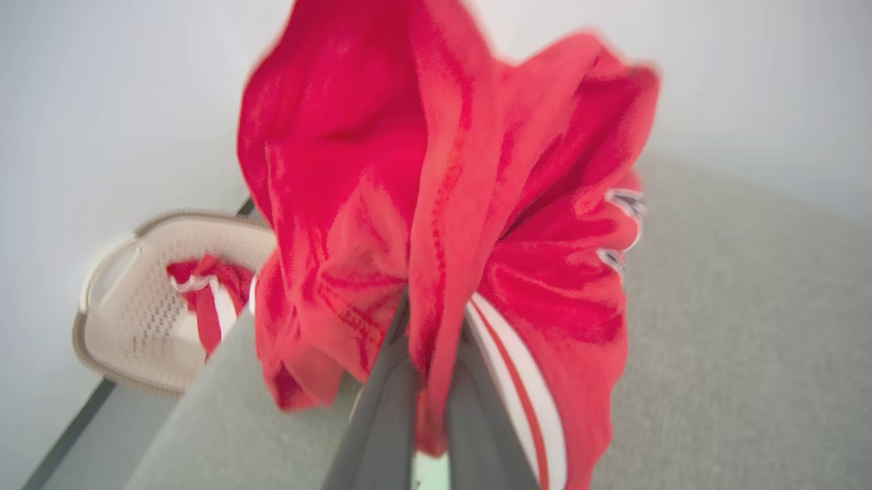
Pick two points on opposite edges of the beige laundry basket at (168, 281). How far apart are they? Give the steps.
Real span ≈ 24.4 cm
Edge pixels: (111, 380), (210, 211)
Span in pixels = √((210 − 111)² + (380 − 211)²) = 196 px
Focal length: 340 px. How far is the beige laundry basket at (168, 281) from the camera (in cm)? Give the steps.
Depth = focal length × real span / span in pixels = 340 × 24.4 / 196 = 42.3 cm
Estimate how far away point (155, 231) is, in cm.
47.0
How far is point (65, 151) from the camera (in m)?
0.365
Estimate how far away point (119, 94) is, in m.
0.395
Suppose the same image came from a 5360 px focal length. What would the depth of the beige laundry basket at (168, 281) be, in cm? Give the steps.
Depth = focal length × real span / span in pixels = 5360 × 24.4 / 196 = 667.3 cm
